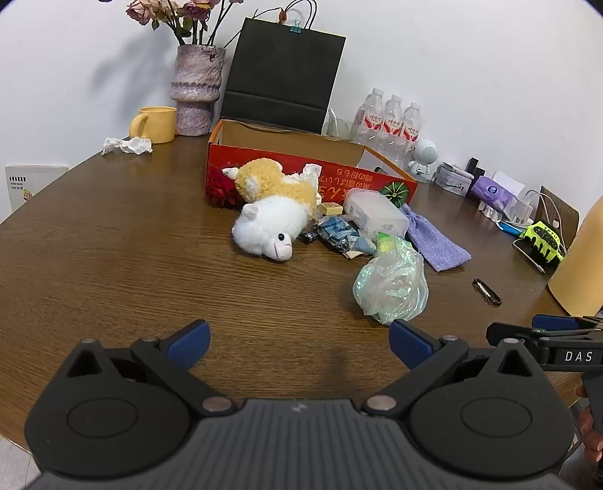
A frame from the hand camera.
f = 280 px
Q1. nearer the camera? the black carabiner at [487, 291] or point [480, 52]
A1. The black carabiner at [487, 291].

